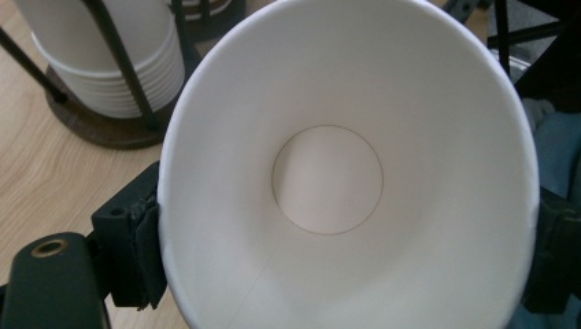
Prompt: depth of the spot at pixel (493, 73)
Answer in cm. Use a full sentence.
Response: From the viewpoint of this photo, the spot at pixel (493, 73) is 6.6 centimetres away.

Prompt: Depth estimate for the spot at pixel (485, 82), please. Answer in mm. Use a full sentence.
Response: The spot at pixel (485, 82) is at a depth of 68 millimetres.

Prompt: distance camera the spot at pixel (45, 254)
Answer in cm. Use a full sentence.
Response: Relative to the camera, the spot at pixel (45, 254) sits at a depth of 5.6 centimetres.

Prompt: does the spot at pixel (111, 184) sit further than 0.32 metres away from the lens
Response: no

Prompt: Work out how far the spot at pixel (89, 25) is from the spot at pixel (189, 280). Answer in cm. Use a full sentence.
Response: The segment joining the spot at pixel (89, 25) and the spot at pixel (189, 280) has a length of 13.4 centimetres.

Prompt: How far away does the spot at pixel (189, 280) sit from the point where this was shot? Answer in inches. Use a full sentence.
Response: The spot at pixel (189, 280) lies at roughly 2.8 inches from the camera.

